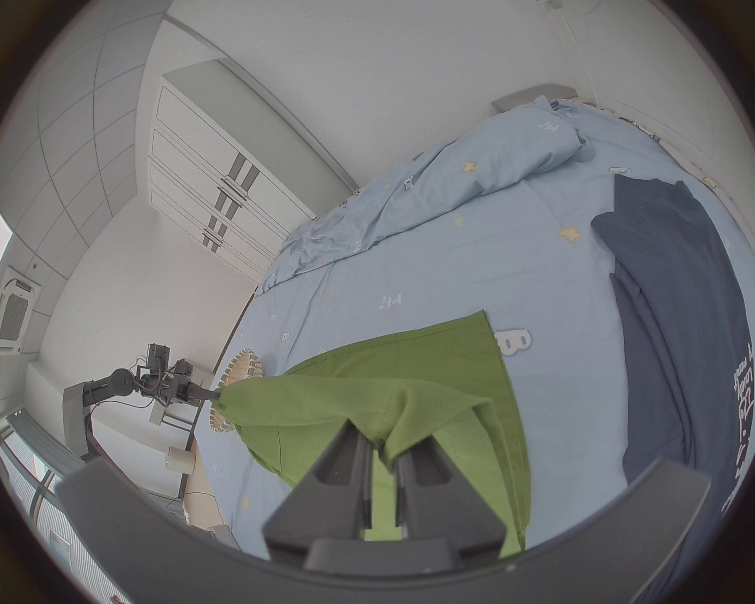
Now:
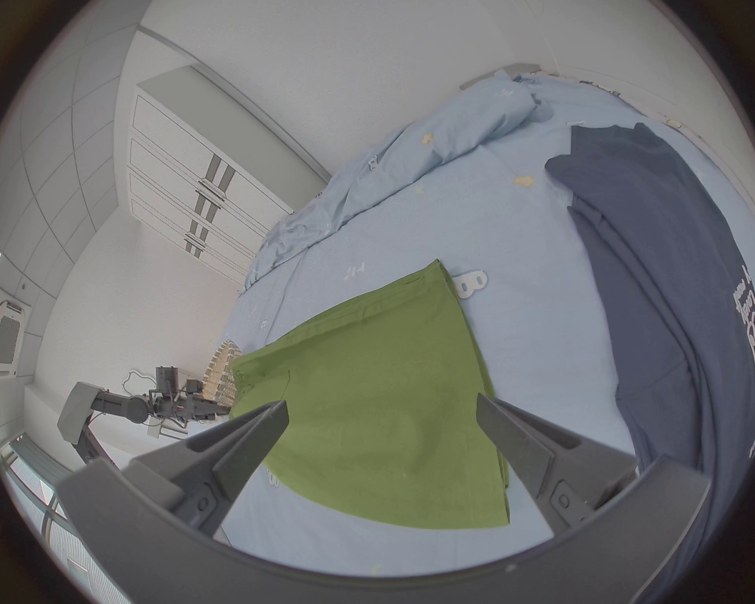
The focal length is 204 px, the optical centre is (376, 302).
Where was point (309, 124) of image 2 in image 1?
[336, 128]
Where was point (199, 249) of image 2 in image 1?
[217, 244]
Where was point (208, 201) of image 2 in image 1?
[229, 198]
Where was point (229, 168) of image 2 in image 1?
[253, 168]
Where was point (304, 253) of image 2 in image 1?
[331, 267]
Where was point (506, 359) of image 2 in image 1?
[540, 419]
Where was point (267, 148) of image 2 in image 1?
[292, 150]
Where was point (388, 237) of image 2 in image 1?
[427, 270]
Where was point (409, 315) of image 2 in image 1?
[452, 364]
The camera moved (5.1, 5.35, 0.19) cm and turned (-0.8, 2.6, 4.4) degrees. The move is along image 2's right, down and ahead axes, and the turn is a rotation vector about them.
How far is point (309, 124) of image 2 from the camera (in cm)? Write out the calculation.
Same point in image 1: (336, 128)
Lens distortion: too large to triangulate
Depth by eye ≈ 111.1 cm
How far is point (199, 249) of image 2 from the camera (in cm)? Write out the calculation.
Same point in image 1: (217, 244)
Lens distortion: too large to triangulate
Depth by eye ≈ 169.8 cm
